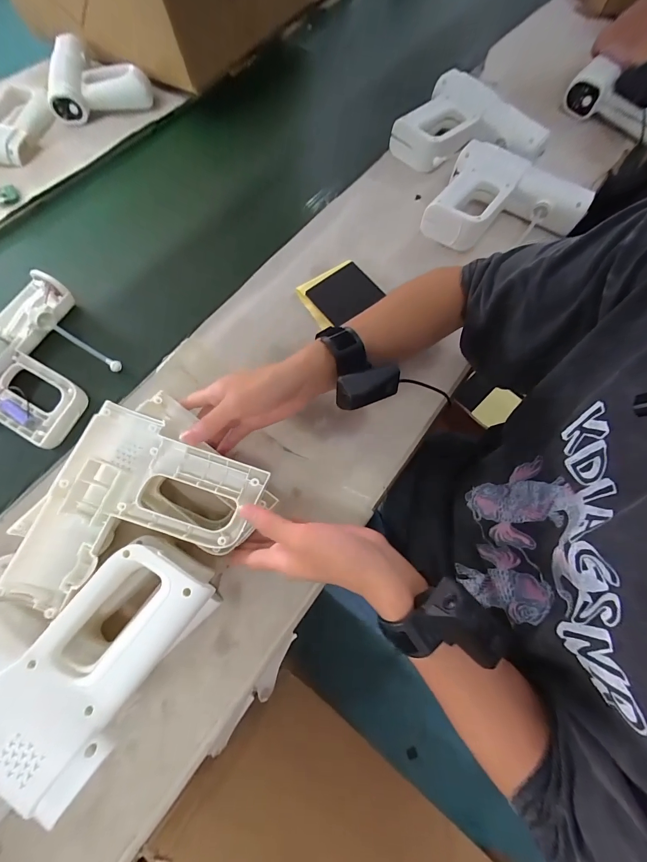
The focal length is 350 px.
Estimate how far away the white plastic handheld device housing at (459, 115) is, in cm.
59.1
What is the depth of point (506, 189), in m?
0.513
